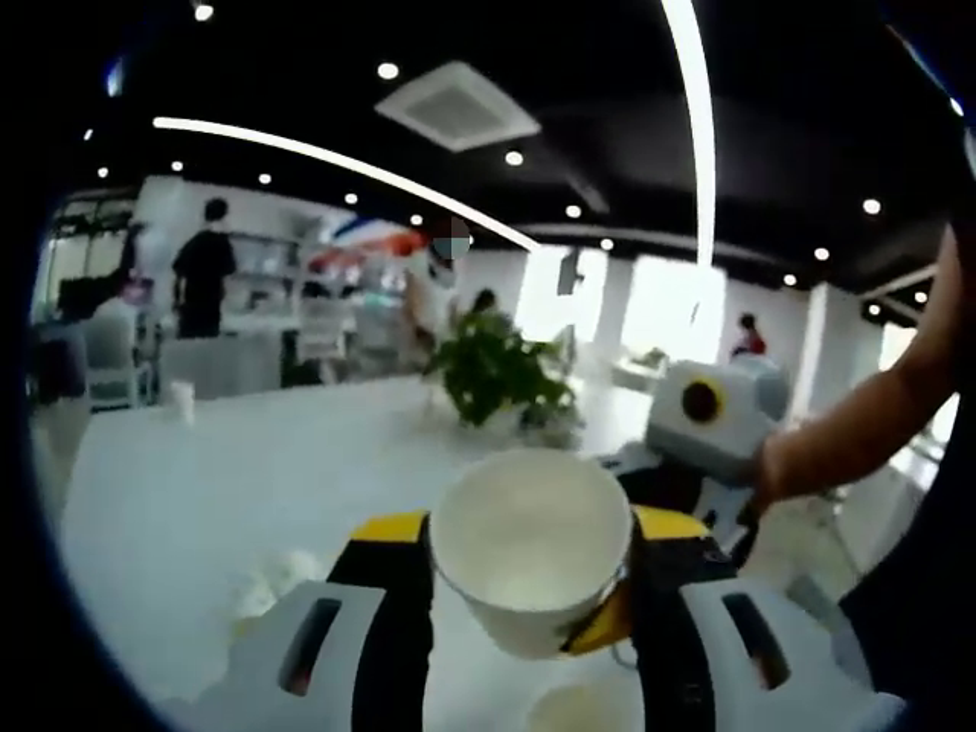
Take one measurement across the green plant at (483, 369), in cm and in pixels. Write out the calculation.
Actual span: about 32.2 cm
Endpoints: (424, 371), (545, 367)
Span in pixels = sqrt((545 - 424)^2 + (371 - 367)^2) = 121 px
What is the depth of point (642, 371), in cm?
332.1
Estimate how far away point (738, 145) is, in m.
1.69
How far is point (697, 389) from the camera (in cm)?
16.9
